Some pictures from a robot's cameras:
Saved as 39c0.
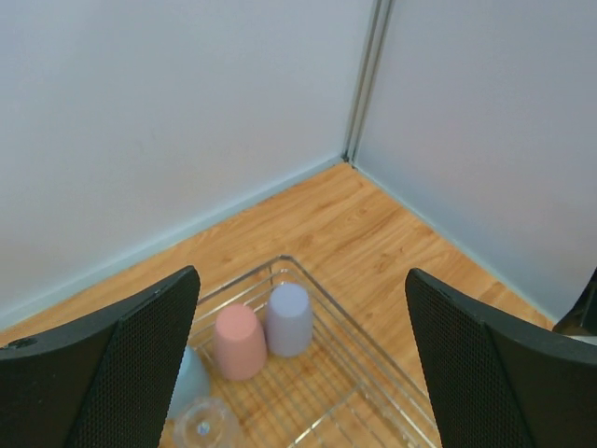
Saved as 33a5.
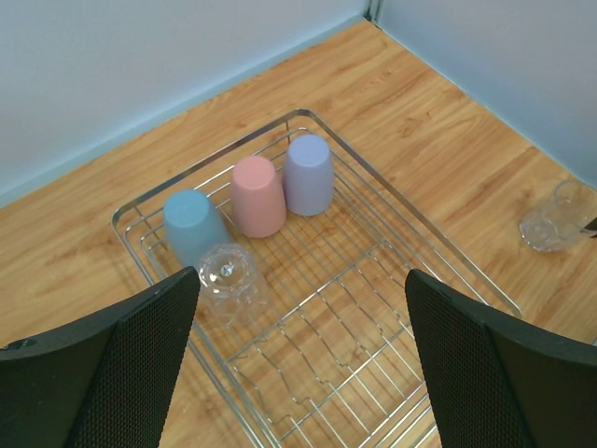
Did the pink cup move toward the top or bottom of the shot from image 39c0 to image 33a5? top
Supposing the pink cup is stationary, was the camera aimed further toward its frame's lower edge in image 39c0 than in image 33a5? no
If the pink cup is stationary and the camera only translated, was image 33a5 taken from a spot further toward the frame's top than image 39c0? no
